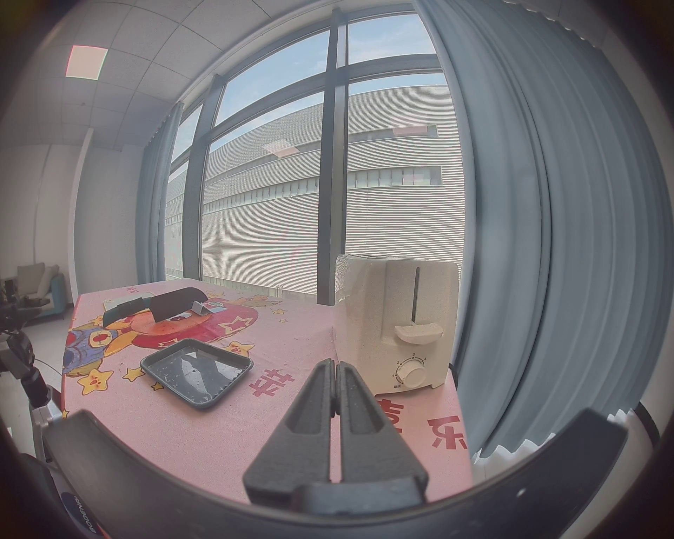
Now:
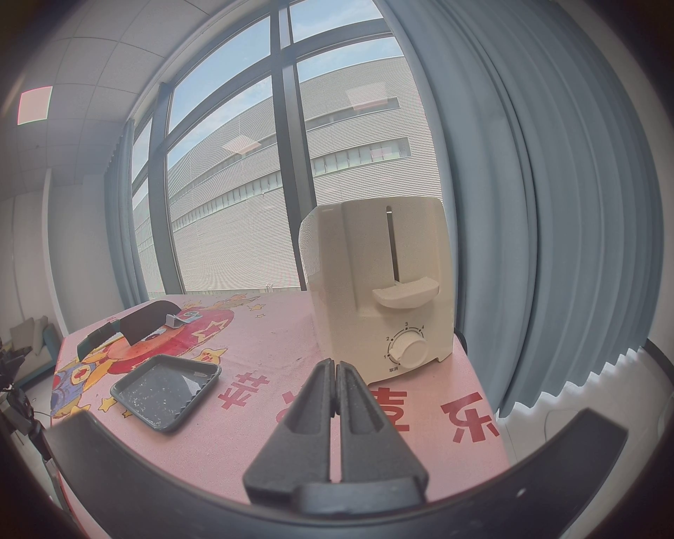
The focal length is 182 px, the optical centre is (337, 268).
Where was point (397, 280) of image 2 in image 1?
[413, 321]
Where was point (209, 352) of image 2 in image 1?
[237, 345]
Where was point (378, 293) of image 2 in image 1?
[398, 329]
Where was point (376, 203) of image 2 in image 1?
[410, 264]
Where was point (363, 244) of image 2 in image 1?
[394, 292]
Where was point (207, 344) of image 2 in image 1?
[235, 337]
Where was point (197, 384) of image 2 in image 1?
[230, 372]
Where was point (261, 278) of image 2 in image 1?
[280, 282]
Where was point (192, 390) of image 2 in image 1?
[227, 376]
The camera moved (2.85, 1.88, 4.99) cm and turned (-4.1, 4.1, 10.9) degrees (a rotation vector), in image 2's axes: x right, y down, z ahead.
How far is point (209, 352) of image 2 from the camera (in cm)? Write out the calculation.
Same point in image 1: (237, 345)
Lens distortion: too large to triangulate
Estimated depth ≈ 22.8 cm
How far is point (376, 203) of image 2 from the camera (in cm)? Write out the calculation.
Same point in image 1: (410, 264)
Lens distortion: small
Without the rotation = (410, 264) rotated by (4.1, -4.1, -10.9) degrees = (393, 239)
Disparity in y = 239 - 203 = 36 px
Pixels from centre = 239 - 268 = -29 px
Depth = (focal length · move down - pixels from centre · move ahead) / disparity = (182 · 1.88 - (-29) · 4.99) / 36 = (342.16 - (-144.71)) / 36 = 486.87 / 36 = 13.5 cm
